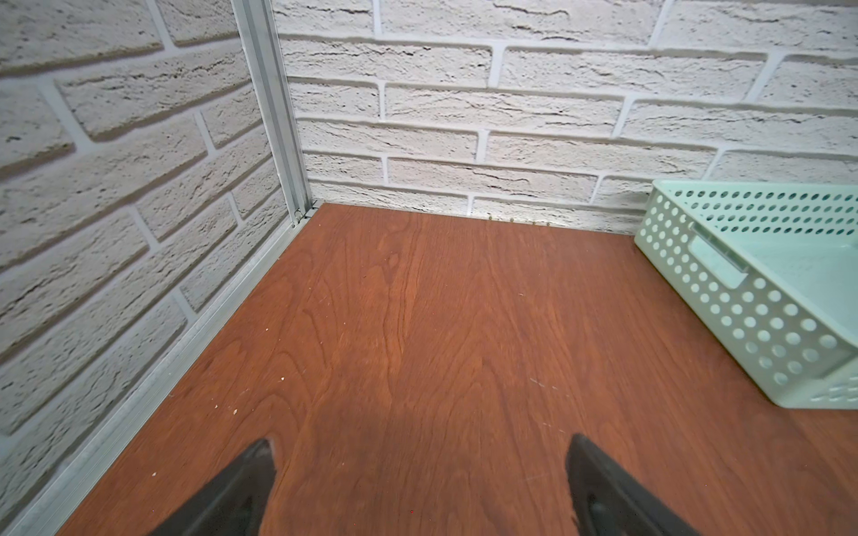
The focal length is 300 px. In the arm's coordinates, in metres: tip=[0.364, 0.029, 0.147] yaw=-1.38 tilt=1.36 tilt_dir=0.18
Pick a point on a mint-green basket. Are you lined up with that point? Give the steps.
Mint-green basket: pixel (731, 261)
Going straight down, the gripper lands: below the image
Error right in the image ≈ 0.288 m
Error up in the image ≈ 0.180 m
Image right, in the arm's axes = (cos(yaw), sin(yaw)) = (cos(-1.38), sin(-1.38)) = (0.190, -0.982)
Image up, in the arm's axes = (-sin(yaw), cos(yaw)) = (0.982, 0.190)
Move = error right × image right + error up × image up = 0.288 × (0.190, -0.982) + 0.180 × (0.982, 0.190) = (0.231, -0.249) m
New position = tip + move = (0.364, 0.029) + (0.231, -0.249) = (0.595, -0.220) m
Distance to move = √(0.231² + (-0.249)²) = 0.340 m
Lined up (within 0.02 m)? 0.340 ≥ 0.02, so no
